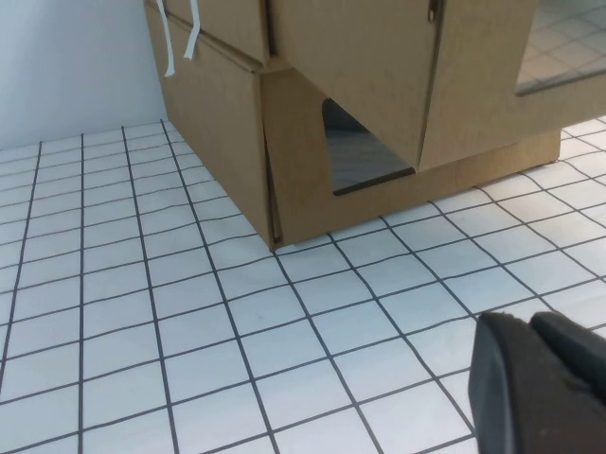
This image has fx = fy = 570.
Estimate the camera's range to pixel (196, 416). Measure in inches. 12.5 inches
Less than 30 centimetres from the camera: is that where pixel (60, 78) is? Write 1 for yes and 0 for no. 0
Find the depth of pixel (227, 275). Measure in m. 0.428 metres
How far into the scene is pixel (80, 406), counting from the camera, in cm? 33.3 centimetres
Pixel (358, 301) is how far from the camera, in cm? 38.6 centimetres
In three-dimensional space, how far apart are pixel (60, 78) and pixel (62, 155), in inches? 3.5 inches
